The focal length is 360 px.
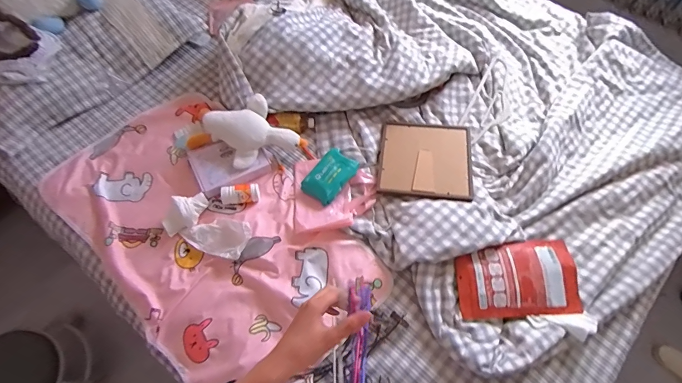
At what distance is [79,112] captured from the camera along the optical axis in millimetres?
1163

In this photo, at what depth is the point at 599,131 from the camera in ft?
3.923

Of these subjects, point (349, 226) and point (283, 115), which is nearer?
point (349, 226)

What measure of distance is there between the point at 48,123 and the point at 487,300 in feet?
4.574

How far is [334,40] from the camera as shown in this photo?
1174 millimetres

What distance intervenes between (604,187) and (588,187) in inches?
2.27

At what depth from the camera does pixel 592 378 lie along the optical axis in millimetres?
908

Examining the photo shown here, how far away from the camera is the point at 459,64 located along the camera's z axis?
1.176 m

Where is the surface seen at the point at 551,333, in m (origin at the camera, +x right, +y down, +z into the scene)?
(0.522, 0.353, 0.884)

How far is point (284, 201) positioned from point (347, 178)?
19.9 centimetres

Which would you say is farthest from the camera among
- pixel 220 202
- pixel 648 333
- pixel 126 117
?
pixel 648 333

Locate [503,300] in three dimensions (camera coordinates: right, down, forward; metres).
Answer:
(0.412, 0.277, 0.903)

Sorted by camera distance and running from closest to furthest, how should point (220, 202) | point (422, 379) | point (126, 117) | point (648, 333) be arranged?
point (422, 379), point (220, 202), point (126, 117), point (648, 333)

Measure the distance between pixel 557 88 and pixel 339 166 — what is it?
841 millimetres

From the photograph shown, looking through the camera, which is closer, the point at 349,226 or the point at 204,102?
the point at 349,226

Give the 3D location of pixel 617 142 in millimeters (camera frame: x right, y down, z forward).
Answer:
(904, -159, 1166)

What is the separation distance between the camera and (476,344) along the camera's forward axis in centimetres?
85.3

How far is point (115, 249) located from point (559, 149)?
4.393ft

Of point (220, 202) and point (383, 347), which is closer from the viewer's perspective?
point (383, 347)

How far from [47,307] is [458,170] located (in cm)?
202.0

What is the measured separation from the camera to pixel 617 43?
4.147 feet

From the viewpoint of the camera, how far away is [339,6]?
1.344 metres

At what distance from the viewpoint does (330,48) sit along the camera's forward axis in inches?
45.58
